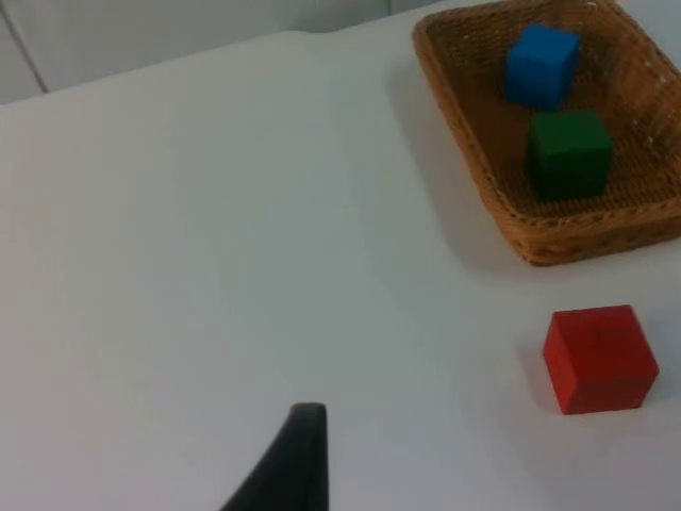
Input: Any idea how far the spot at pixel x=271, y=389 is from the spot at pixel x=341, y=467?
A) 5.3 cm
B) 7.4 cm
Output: B) 7.4 cm
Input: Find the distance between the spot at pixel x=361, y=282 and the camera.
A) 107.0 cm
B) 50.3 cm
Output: B) 50.3 cm
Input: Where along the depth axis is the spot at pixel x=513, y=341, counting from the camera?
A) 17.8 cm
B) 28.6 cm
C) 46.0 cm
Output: C) 46.0 cm
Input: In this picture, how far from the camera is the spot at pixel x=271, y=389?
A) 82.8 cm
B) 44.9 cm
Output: B) 44.9 cm
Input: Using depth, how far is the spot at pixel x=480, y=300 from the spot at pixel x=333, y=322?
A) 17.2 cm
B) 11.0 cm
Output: B) 11.0 cm
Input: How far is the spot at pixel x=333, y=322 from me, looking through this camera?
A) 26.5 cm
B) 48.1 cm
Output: B) 48.1 cm
